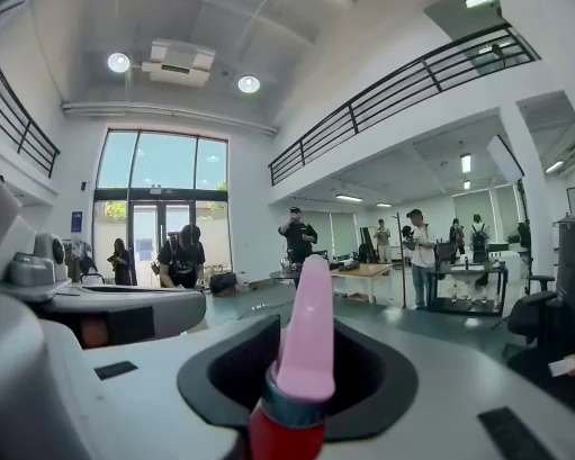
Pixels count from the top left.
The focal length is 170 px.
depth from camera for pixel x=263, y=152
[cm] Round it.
465 centimeters
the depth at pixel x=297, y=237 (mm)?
2519 millimeters
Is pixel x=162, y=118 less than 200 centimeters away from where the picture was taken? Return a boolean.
false
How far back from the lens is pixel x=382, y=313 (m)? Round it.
1.91 meters
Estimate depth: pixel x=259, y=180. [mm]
4508 millimeters
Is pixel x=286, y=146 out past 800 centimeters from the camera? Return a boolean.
false
